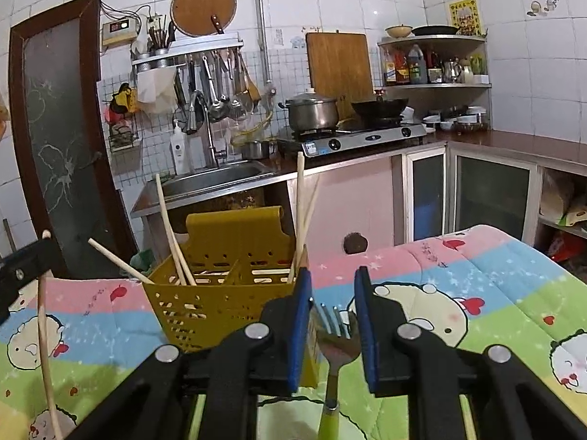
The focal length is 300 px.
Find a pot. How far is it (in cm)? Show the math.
Location: (309, 111)
Endpoints: (288, 112), (337, 107)
Size in pixels = sqrt((337 - 288)^2 + (112 - 107)^2) = 49 px
True size: about 22.8 cm
Distance = focal length * true size / size in pixels = 300 * 22.8 / 49 = 139.6 cm
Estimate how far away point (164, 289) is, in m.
0.23
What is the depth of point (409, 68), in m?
1.82
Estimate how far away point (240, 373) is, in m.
0.06
